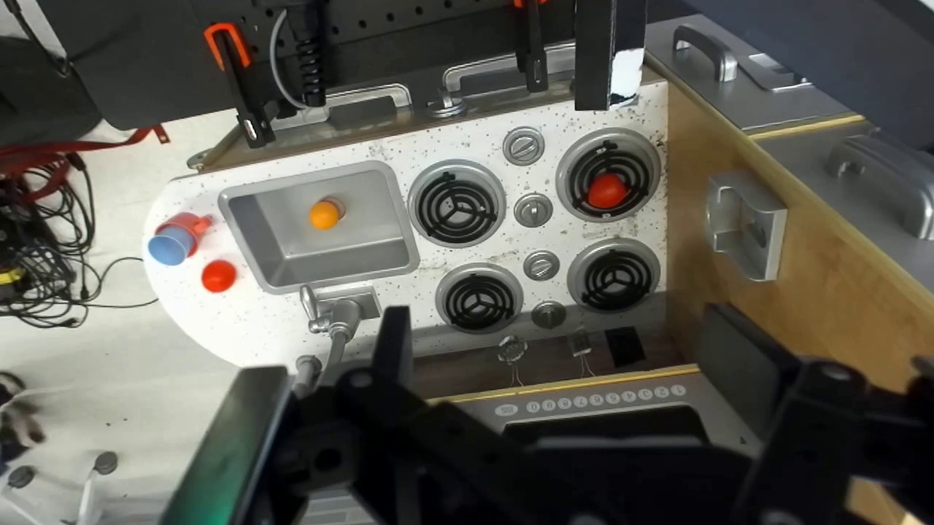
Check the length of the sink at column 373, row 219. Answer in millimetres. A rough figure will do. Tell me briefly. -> Roughly 251 millimetres at its longest.
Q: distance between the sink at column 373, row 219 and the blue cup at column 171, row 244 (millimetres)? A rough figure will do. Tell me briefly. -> Straight line: 272 millimetres.
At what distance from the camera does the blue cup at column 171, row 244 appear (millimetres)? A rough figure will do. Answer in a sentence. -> I'd say 696 millimetres.
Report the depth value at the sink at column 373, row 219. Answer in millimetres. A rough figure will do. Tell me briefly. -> Maybe 812 millimetres.
